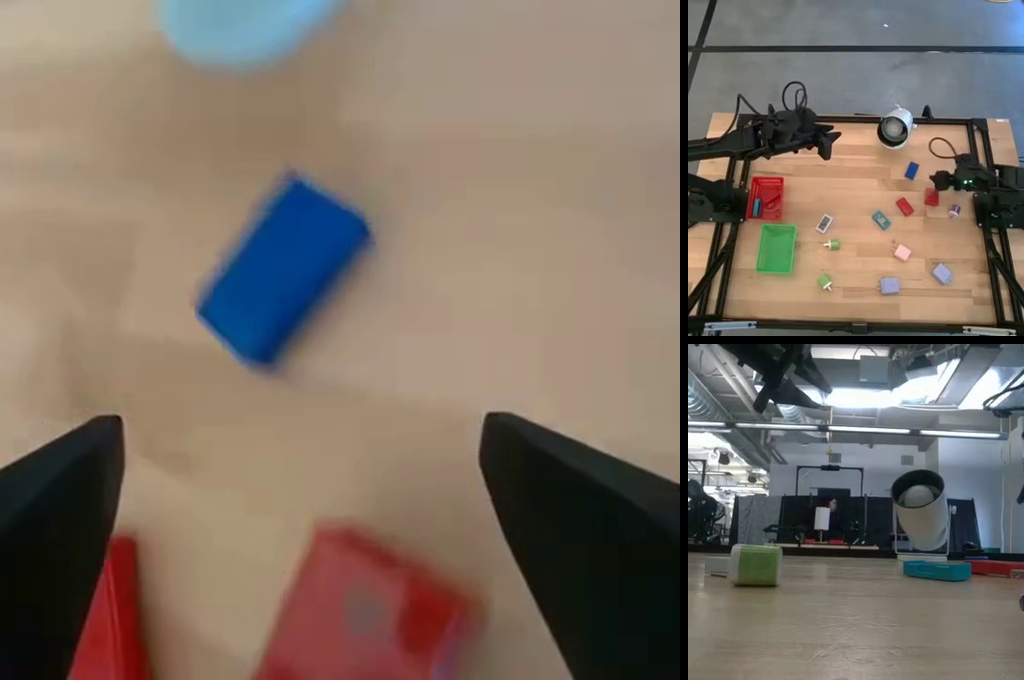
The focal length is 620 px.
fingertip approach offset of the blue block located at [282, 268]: 0.109 m.
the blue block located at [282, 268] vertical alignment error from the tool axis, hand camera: Up by 0.003 m.
